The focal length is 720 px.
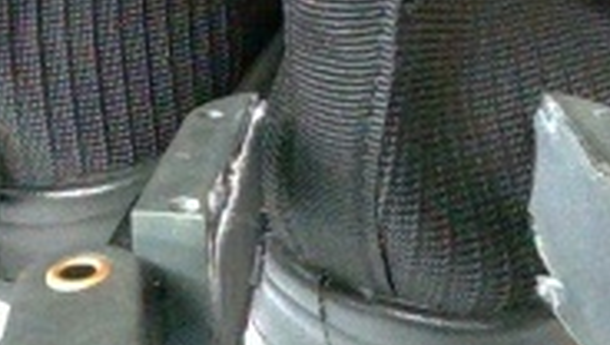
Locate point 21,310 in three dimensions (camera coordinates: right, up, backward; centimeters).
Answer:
(-2.4, -1.2, -6.4)

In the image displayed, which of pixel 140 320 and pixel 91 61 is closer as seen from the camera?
pixel 140 320

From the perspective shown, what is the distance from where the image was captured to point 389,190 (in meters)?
0.090

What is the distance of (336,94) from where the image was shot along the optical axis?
98 mm

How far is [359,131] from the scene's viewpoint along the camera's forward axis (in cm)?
9.4

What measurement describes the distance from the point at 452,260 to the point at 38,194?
3.87 inches

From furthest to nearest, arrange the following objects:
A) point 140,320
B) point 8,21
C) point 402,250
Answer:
point 8,21 > point 402,250 > point 140,320

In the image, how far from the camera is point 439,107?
0.092 meters

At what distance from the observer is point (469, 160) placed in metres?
0.093

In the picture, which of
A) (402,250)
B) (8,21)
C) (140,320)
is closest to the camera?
(140,320)

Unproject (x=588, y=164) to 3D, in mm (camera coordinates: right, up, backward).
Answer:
(31, 1, -78)

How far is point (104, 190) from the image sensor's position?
0.515 ft

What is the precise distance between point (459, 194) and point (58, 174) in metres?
0.094

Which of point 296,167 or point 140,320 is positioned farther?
point 296,167

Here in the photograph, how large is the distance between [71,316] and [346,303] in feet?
0.141

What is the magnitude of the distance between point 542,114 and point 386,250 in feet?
0.086

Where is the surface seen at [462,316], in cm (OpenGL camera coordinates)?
(2.0, -1.8, -9.4)

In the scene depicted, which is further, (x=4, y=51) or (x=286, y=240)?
(x=4, y=51)

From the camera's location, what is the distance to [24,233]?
0.161 metres

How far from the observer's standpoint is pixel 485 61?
3.78 inches

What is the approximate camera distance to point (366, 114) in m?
0.101
